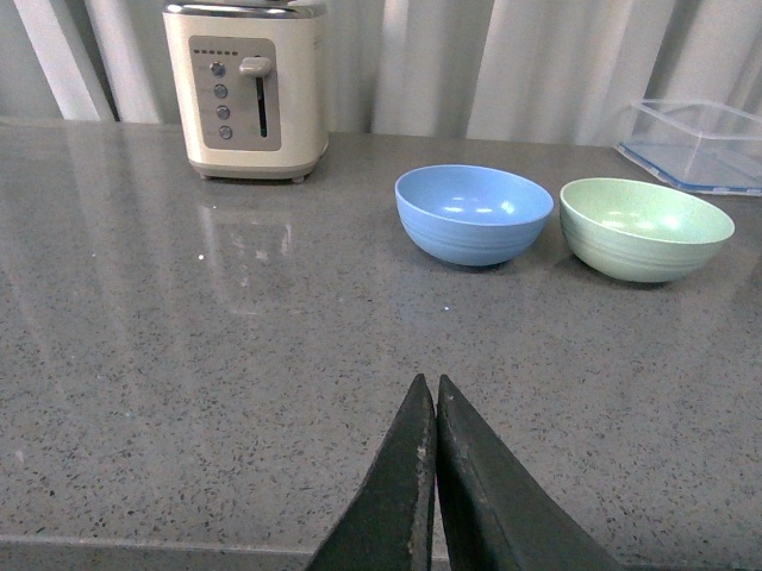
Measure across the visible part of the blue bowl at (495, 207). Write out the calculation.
True size ≈ 11.4 cm
Edges: (397, 206), (544, 224)
Size in the image = √((544 − 397)² + (224 − 206)²) = 148 px
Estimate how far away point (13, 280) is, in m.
0.36
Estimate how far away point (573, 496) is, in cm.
22.5
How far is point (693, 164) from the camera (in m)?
0.59
